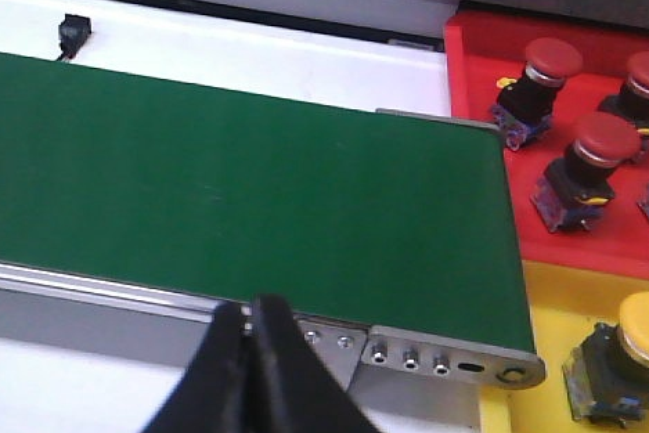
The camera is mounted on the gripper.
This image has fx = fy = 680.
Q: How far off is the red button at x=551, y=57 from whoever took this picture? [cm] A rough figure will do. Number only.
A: 45
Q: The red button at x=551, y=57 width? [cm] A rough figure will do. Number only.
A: 4
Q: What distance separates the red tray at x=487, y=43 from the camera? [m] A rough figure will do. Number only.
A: 0.56
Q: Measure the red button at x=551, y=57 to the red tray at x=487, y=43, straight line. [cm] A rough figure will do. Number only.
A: 12
